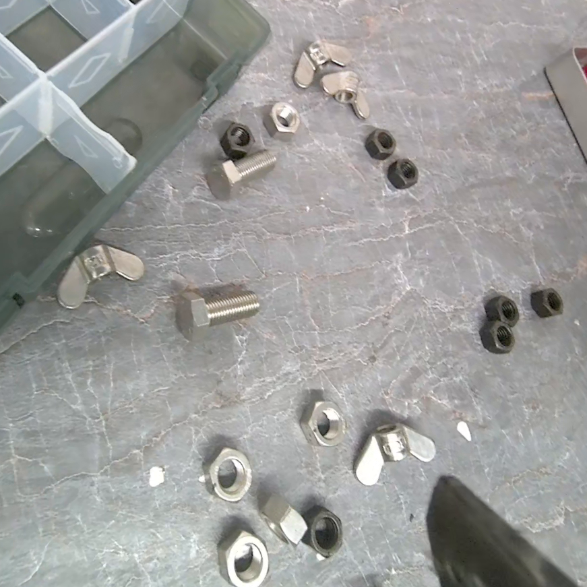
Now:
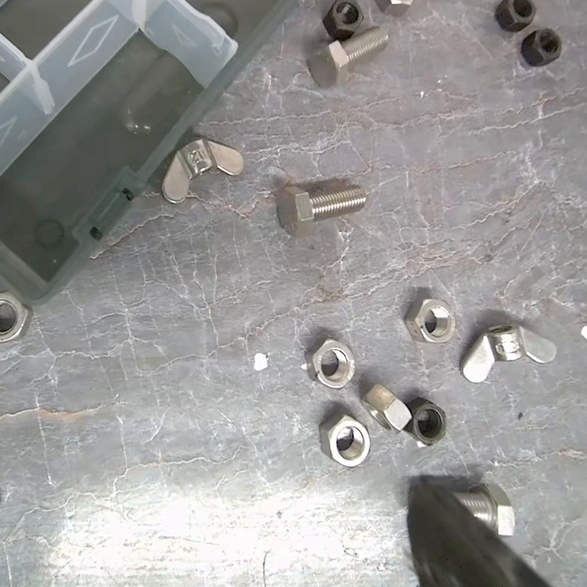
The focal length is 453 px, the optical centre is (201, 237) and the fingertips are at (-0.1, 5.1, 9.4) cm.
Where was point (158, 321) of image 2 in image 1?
[46, 436]
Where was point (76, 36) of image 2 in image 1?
out of view
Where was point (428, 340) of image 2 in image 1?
[322, 444]
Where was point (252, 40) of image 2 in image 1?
[154, 153]
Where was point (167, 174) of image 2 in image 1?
[63, 278]
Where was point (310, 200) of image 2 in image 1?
[207, 306]
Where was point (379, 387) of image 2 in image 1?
[276, 497]
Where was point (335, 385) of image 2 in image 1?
[233, 498]
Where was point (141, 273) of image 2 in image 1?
[30, 383]
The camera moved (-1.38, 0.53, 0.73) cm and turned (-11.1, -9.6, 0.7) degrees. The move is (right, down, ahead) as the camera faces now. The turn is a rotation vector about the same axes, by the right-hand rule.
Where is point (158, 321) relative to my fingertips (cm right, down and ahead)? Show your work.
Match in image 1: (46, 436)
Lens distortion: small
Corrected for the turn = (46, 436) rotated by (11.1, 9.6, -0.7) degrees = (135, 334)
Shift in x = 135 - 158 = -23 px
Pixels from centre = 135 - 201 = -66 px
Depth = (focal length · move right - pixels from centre · move ahead) / shift = (453 · (-1.38) - (-66) · 0.73) / (-23) = (-625.14 - (-48.18)) / (-23) = -576.96 / (-23) = 25.1 cm
Right of the camera ≈ -2.4 cm
Down from the camera ≈ 4.4 cm
Offset = (right, down, depth) - fingertips = (-2.4, 4.4, 25.1) - (-0.1, 5.1, 9.4) = (-2.3, -0.7, 15.7) cm
Is that point where the fingertips would close? no
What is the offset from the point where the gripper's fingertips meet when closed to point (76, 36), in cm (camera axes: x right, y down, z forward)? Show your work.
Match in image 1: out of view, so can't triangulate
Depth ≈ 21.3 cm
Right of the camera ≈ -5.9 cm
Down from the camera ≈ -8.9 cm
Offset = (right, down, depth) - fingertips = (-5.9, -8.9, 21.3) - (-0.1, 5.1, 9.4) = (-5.8, -14.0, 11.9) cm
Is that point where the fingertips would close? no
